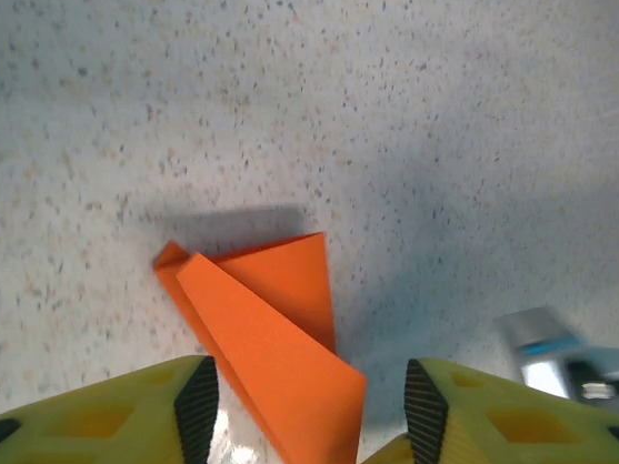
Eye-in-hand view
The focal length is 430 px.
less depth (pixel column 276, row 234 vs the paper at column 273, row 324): paper at column 273, row 324
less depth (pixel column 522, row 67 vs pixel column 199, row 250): pixel column 199, row 250
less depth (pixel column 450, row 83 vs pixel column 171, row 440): pixel column 171, row 440
